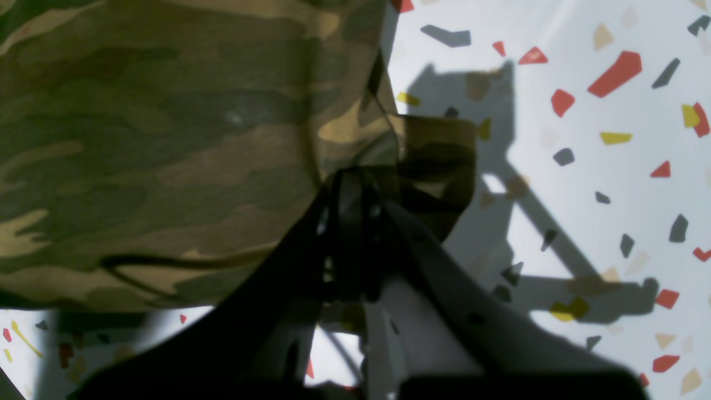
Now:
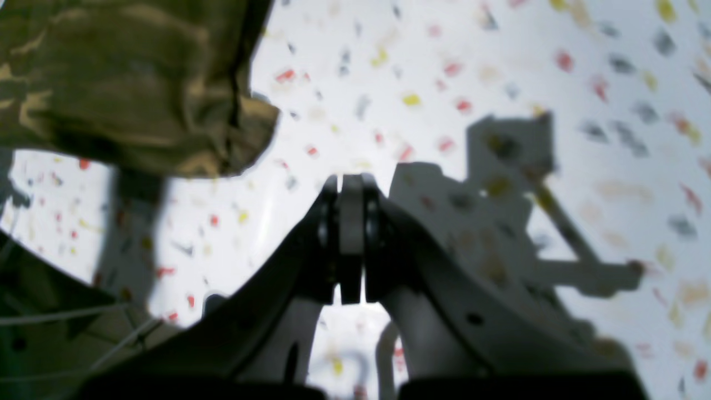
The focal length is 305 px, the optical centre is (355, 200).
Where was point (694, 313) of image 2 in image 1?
out of view
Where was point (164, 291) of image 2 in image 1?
out of view
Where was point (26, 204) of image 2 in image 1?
out of view
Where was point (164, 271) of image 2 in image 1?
out of view
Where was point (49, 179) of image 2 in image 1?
out of view
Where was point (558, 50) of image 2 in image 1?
out of view
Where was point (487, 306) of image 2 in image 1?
on the gripper
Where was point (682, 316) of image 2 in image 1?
out of view
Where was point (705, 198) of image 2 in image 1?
out of view
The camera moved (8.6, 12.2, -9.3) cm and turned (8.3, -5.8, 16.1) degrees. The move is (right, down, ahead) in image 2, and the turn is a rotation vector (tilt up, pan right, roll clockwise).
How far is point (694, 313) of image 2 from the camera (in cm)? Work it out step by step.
Same point in image 1: out of view, so can't triangulate
Depth ~ 16.9 cm
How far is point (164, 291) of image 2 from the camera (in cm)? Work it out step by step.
Same point in image 1: out of view, so can't triangulate
Depth ~ 23.9 cm
